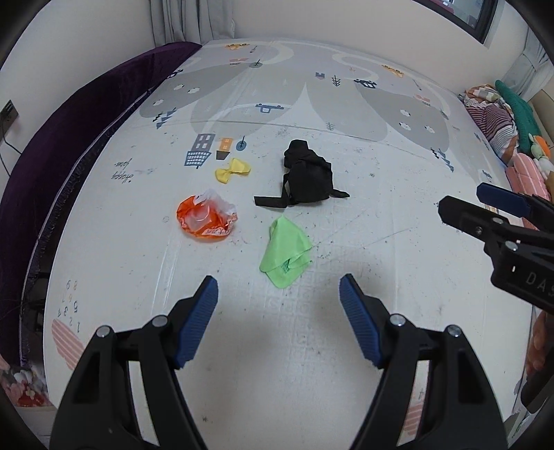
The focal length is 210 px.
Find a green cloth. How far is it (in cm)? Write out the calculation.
Position in the image: (286, 251)
Edges: (262, 272), (303, 231)
Size in the image = √((303 - 262)² + (272 - 231)²) = 58 px
Actual size ≈ 9.1 cm
Depth = focal length · actual size / size in the image = 210 · 9.1 / 58 = 32.9 cm
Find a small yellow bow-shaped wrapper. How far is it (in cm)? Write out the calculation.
Position in the image: (233, 170)
Edges: (215, 176), (247, 163)
Size in the image = √((247 - 215)² + (176 - 163)²) = 35 px
Actual size ≈ 6.6 cm
Depth = focal length · actual size / size in the image = 210 · 6.6 / 35 = 39.6 cm
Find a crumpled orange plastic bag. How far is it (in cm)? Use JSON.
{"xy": [206, 218], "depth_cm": 32.0}
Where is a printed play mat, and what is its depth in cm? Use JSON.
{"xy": [346, 346], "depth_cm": 28.1}
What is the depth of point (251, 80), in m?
0.565
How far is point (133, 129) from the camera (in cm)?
47.2
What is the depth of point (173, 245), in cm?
33.5
